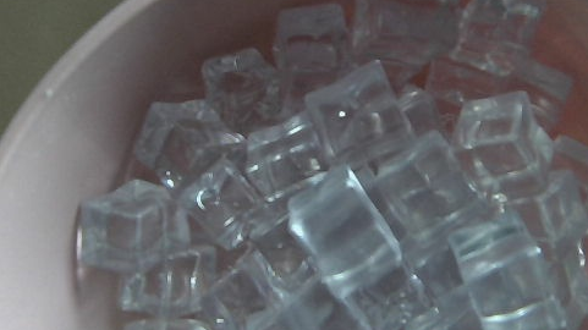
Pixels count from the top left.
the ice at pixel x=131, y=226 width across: 1 inch
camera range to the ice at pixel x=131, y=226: 6 inches
